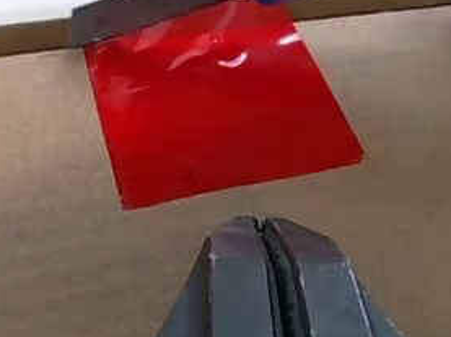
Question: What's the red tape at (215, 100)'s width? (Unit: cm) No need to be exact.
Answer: Roughly 5 centimetres.

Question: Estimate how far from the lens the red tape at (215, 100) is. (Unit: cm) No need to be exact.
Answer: 15 centimetres or so.

